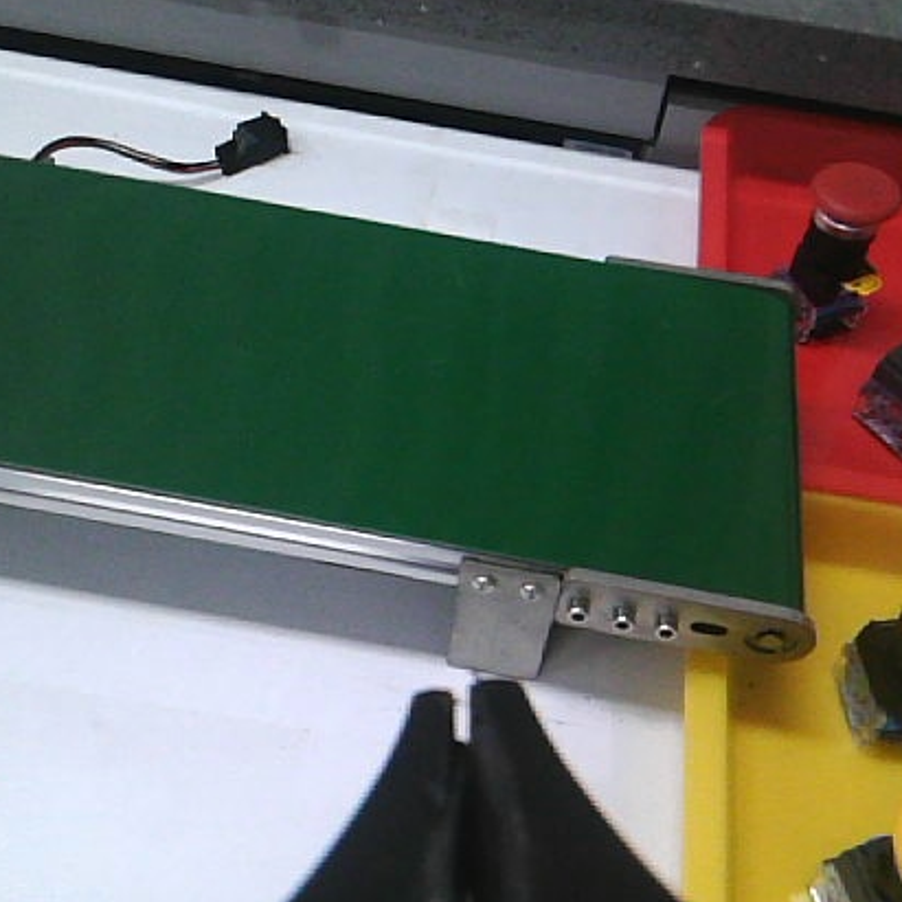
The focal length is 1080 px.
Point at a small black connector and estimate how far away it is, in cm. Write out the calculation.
Location: (257, 139)
Endpoints: (218, 157), (284, 128)
Size in pixels = √((284 - 218)² + (157 - 128)²) = 72 px
Actual size ≈ 3.8 cm
Depth = focal length · actual size / size in pixels = 1080 · 3.8 / 72 = 57.0 cm
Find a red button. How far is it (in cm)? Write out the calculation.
Location: (857, 194)
Endpoints: (818, 175), (894, 214)
Size in pixels = √((894 - 818)² + (214 - 175)²) = 85 px
Actual size ≈ 3.6 cm
Depth = focal length · actual size / size in pixels = 1080 · 3.6 / 85 = 45.7 cm
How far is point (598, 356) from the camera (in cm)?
40.0
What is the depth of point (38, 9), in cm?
59.3
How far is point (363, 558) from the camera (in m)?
0.349
